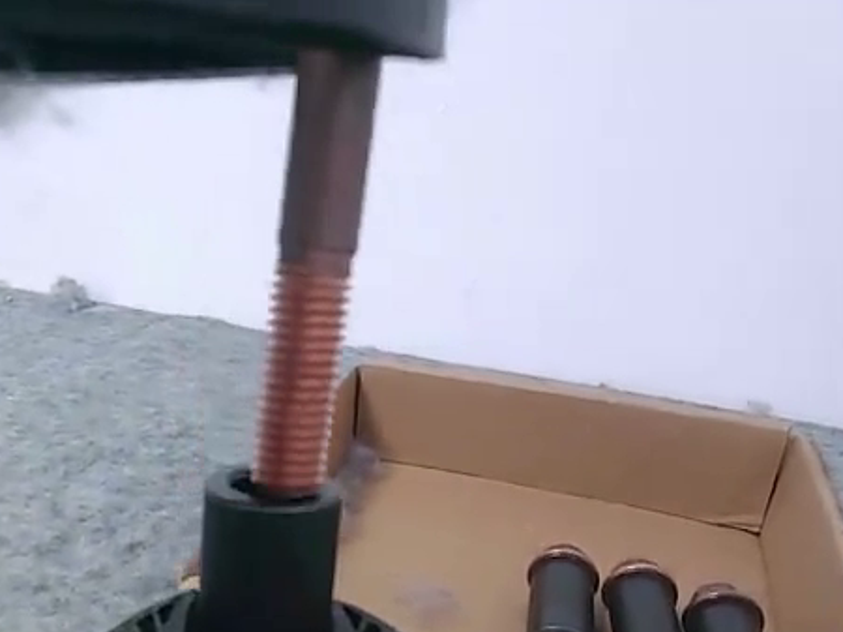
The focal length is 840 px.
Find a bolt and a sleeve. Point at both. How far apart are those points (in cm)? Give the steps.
Bolt: at (302, 364), depth ~ 10.8 cm
Sleeve: at (265, 569), depth ~ 10.8 cm
Offset in the image plane ~ 2.7 cm
Depth offset = 10.8 - 10.8 = 0.0 cm
Straight-line distance = sqrt(offset in the image plane**2 + depth offset**2) = sqrt(2.7**2 + 0.0**2) = 2.7 cm
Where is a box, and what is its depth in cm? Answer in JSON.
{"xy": [577, 441], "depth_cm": 32.5}
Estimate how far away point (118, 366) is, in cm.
43.7
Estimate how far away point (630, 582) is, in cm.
24.9
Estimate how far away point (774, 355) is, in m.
0.404
